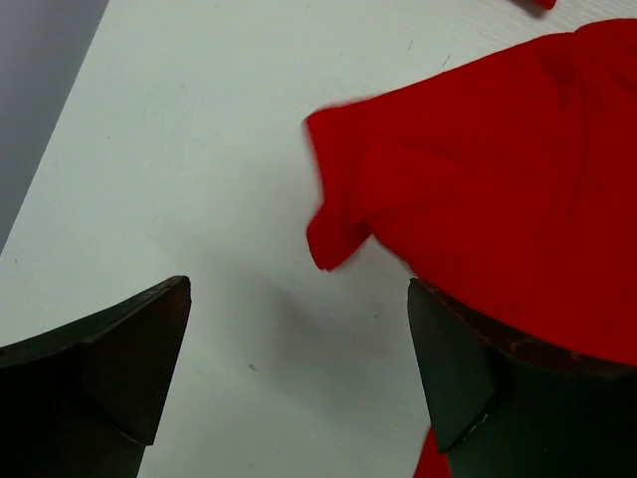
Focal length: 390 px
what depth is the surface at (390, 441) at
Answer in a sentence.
The depth of the surface at (390, 441) is 26.7 centimeters.
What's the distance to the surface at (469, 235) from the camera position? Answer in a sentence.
The estimated depth of the surface at (469, 235) from the camera is 24.2 centimeters.
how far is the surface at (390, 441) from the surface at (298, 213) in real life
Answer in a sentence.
The surface at (298, 213) and the surface at (390, 441) are 17.0 centimeters apart.
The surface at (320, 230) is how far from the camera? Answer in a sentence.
From where the picture was taken, the surface at (320, 230) is about 26.9 centimeters away.
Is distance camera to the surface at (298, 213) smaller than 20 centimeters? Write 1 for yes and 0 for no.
0
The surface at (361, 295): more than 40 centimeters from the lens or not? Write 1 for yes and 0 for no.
0
